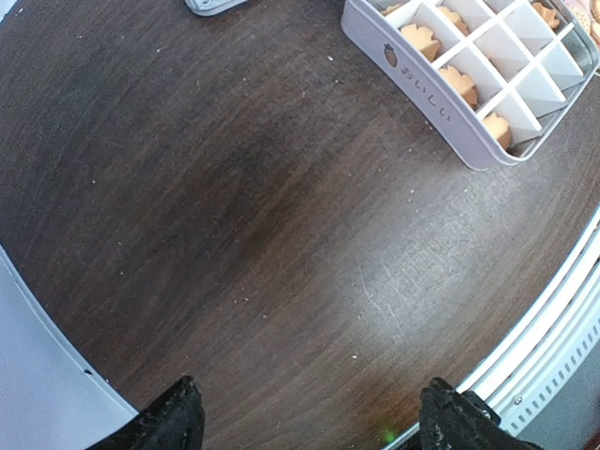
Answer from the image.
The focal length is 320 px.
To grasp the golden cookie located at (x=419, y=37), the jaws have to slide right.
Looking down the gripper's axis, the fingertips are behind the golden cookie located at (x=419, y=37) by 18 cm.
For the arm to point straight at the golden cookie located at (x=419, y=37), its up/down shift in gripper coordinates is 14 cm up.
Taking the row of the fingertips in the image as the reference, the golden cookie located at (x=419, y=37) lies above it.
